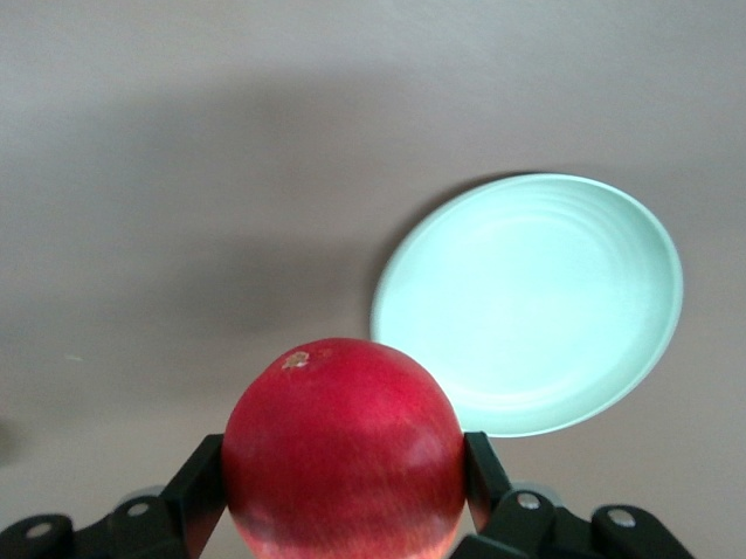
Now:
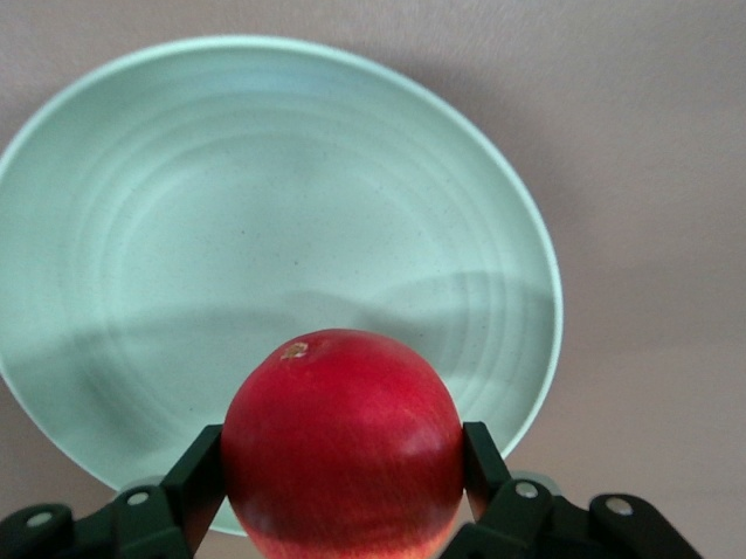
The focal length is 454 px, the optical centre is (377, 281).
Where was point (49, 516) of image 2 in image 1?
on the gripper
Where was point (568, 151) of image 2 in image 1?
[683, 210]
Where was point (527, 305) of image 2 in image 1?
[662, 291]
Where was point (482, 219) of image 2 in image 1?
[641, 248]
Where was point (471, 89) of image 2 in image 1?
[637, 183]
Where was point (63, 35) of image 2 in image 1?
[436, 166]
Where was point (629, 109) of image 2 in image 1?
[717, 189]
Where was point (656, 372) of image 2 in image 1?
[725, 325]
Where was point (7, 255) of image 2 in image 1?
[391, 276]
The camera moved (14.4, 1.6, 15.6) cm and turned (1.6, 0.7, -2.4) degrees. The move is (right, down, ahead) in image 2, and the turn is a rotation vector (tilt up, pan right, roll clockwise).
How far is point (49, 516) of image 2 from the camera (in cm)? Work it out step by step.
In image 1: it moves with the camera, so can't triangulate
Estimated depth ~ 10.1 cm
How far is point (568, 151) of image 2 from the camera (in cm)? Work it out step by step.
In image 1: (683, 210)
Lens distortion: small
Without the rotation = (683, 210) rotated by (-1.6, -0.7, 2.4) degrees = (676, 236)
Parallax in x = 676 - 568 = 108 px
Pixels from centre = 676 - 377 = 299 px
Depth = (focal length * move right - pixels from centre * move ahead) / parallax = (454 * 14.4 - 299 * 15.6) / 108 = (6537.6 - 4664.4) / 108 = 1873.2 / 108 = 17.3 cm
